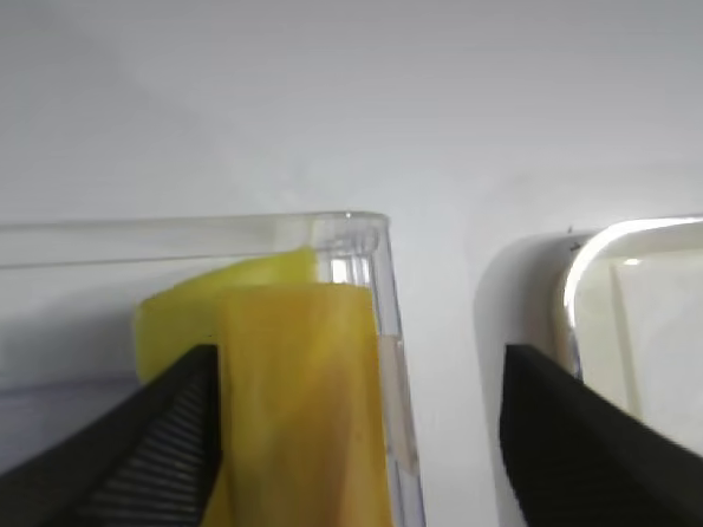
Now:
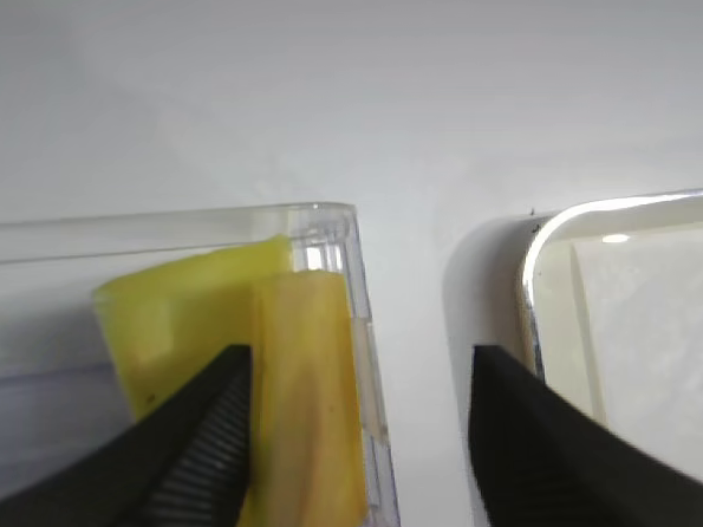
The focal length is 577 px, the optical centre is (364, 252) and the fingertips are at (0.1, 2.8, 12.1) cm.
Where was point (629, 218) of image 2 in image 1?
[674, 238]
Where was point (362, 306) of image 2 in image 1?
[391, 323]
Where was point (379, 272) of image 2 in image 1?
[410, 287]
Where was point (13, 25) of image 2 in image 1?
[33, 24]
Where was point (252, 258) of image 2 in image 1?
[274, 269]
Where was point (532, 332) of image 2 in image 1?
[573, 356]
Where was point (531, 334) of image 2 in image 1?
[572, 359]
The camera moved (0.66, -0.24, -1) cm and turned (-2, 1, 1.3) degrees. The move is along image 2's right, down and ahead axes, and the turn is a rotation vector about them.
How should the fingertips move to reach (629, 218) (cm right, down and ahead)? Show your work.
Match in image 1: (674, 238)
Lens distortion: small
Without the rotation = (674, 238) rotated by (2, -1, -1.3) degrees = (661, 211)
Shift in x = 661 - 629 = 32 px
Pixels from centre = 661 - 364 = 297 px
Depth = (focal length * move right - pixels from centre * move ahead) / shift = (577 * 0.66 - 297 * (-1)) / 32 = (380.82 - (-297)) / 32 = 677.82 / 32 = 21.2 cm
Right of the camera = (x - centre x) * depth / focal length = (629 - 364) * 21.2 / 577 = 9.7 cm
Down from the camera = (y - centre y) * depth / focal length = (218 - 252) * 21.2 / 577 = -1.2 cm
From the fingertips = (right, down, depth) - fingertips = (9.7, -1.2, 21.2) - (0.1, 2.8, 12.1) = (9.6, -4.0, 9.1) cm
Is that point where the fingertips would close? no
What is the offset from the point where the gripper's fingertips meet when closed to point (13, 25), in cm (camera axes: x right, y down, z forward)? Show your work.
Match in image 1: (33, 24)
Lens distortion: small
Without the rotation = (33, 24) rotated by (2, -1, -1.3) degrees = (9, 6)
Shift in y = 6 - 25 = -19 px
Pixels from centre = 6 - 252 = -246 px
Depth = (focal length * move down - pixels from centre * move ahead) / shift = (577 * (-0.24) - (-246) * (-1)) / (-19) = (-138.48 - 246) / (-19) = -384.48 / (-19) = 20.2 cm
Right of the camera ≈ -12.1 cm
Down from the camera ≈ -7.9 cm
From the fingertips = (right, down, depth) - fingertips = (-12.1, -7.9, 20.2) - (0.1, 2.8, 12.1) = (-12.2, -10.7, 8.1) cm
Is that point where the fingertips would close? no
